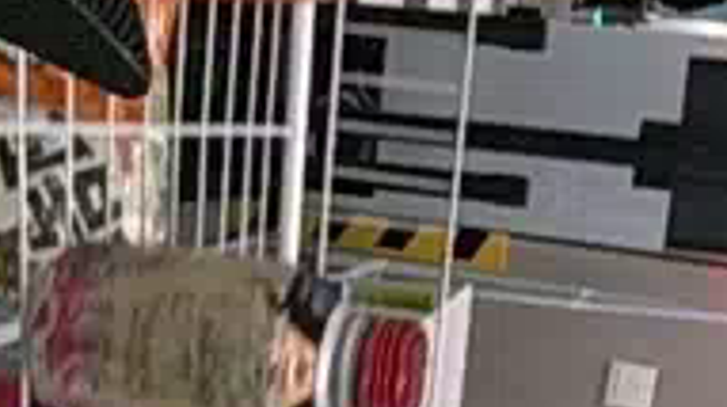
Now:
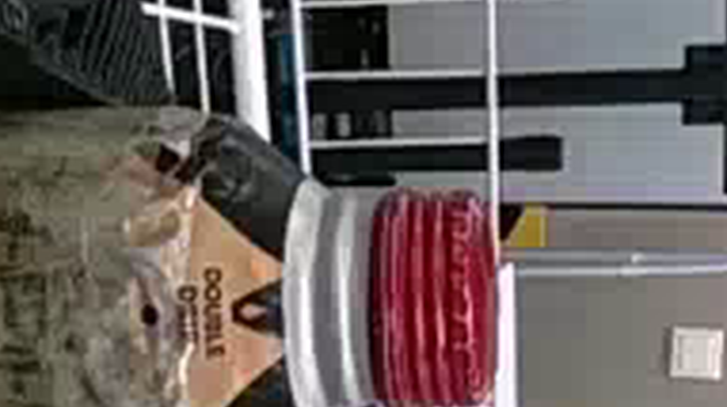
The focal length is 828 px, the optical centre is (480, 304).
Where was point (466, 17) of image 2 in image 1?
[454, 60]
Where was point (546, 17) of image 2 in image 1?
[527, 73]
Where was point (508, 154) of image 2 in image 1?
[478, 190]
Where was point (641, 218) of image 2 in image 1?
[596, 257]
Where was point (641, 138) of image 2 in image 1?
[596, 191]
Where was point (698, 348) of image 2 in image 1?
[633, 382]
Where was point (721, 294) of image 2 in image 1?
[658, 336]
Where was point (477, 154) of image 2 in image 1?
[452, 183]
